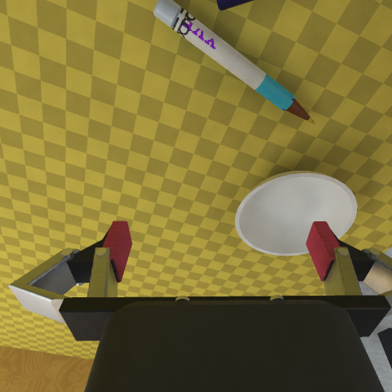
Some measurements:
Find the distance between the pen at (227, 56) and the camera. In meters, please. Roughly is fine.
0.13 m
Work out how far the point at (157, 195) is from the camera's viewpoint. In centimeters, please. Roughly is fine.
21 cm
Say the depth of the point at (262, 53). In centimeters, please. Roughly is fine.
14 cm
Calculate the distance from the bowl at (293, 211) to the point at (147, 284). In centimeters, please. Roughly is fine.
19 cm
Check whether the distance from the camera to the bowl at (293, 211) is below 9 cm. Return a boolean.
False
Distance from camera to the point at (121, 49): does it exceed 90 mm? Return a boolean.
True
